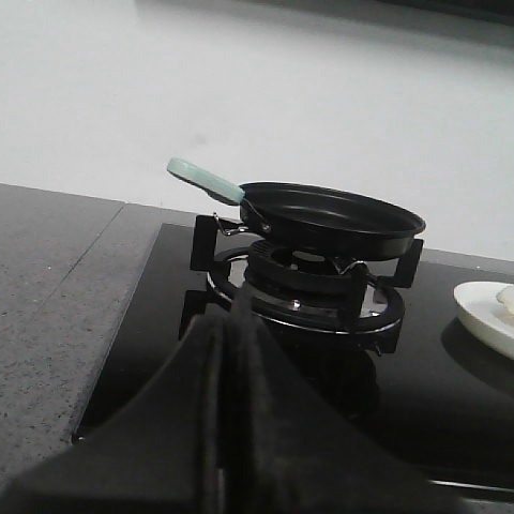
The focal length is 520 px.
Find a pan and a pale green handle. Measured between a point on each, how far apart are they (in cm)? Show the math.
Pan: at (358, 236), depth ≈ 38.5 cm
Pale green handle: at (223, 190), depth ≈ 37.8 cm
Difference across the image ≈ 10.4 cm
Depth difference = 38.5 − 37.8 = 0.7 cm
Straight-line distance = √(difference across the image² + depth difference²) = √(10.4² + 0.7²) = 10.4 cm
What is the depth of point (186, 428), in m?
0.070
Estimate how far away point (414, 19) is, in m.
0.678
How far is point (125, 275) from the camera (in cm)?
47.0
